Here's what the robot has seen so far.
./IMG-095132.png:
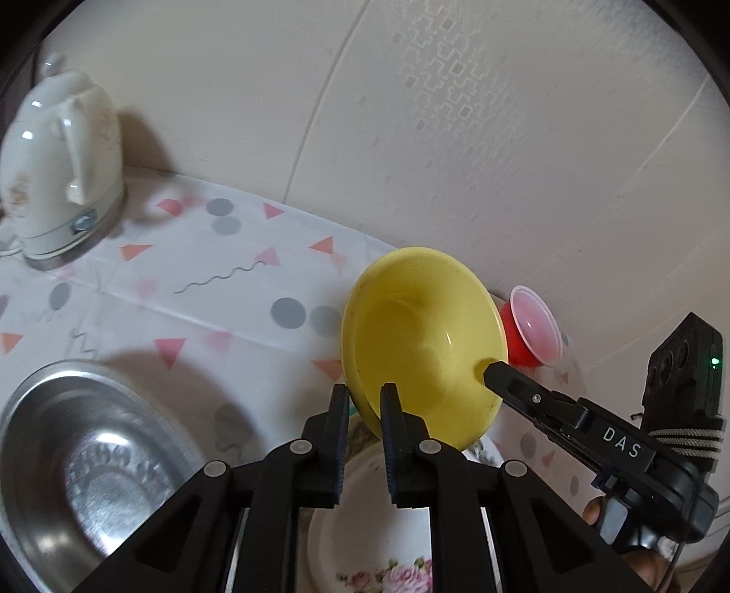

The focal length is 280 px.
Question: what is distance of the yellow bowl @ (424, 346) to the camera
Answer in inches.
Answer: The camera is 7.3 in from the yellow bowl @ (424, 346).

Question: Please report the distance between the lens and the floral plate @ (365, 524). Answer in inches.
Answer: Looks like 6.1 in.

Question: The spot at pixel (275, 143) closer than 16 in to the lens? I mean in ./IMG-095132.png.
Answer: Yes

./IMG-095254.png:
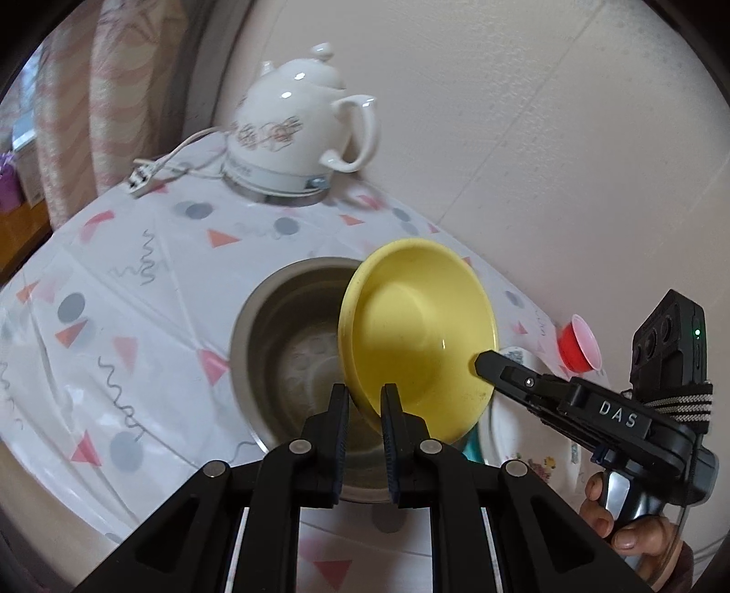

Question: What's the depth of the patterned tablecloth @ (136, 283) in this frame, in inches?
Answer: 7.0 in or so.

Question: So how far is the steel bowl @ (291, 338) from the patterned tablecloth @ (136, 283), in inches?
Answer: Estimated: 5.8 in.

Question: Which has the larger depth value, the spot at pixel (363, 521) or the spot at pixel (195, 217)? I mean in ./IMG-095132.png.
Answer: The spot at pixel (195, 217) is deeper.

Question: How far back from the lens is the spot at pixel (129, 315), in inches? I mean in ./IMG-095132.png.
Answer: 6.5 in.

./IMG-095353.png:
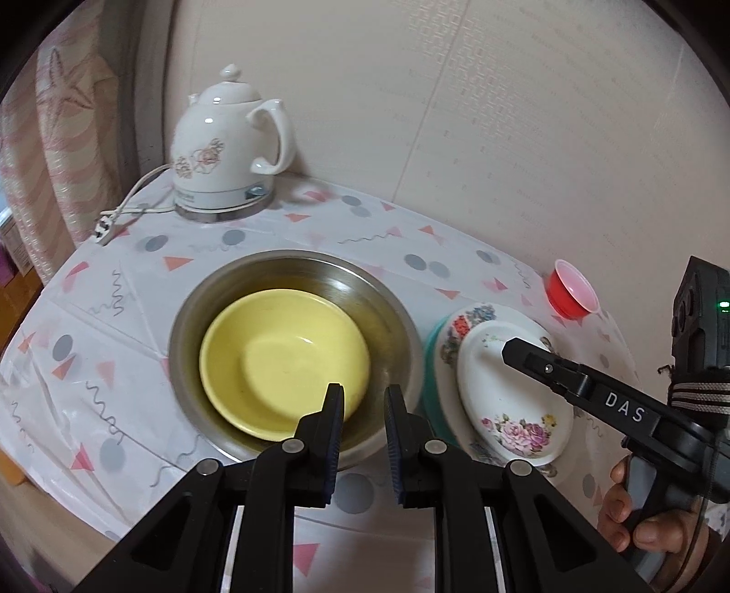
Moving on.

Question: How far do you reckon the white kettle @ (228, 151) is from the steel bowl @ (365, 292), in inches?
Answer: ~8.9 in

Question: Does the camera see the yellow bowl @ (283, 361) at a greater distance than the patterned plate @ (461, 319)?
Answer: No

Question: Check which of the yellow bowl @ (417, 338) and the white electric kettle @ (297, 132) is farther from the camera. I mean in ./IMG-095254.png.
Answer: The white electric kettle is further.

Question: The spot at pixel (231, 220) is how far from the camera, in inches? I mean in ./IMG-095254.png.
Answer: About 10.2 in.

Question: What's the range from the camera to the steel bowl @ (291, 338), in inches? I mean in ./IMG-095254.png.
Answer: 8.3 in from the camera.

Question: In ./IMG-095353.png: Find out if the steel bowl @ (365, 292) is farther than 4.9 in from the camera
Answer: Yes

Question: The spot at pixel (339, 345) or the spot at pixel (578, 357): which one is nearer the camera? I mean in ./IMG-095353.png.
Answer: I'd say the spot at pixel (339, 345).

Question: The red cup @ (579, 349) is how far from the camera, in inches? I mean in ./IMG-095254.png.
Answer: It's roughly 14.3 in from the lens.

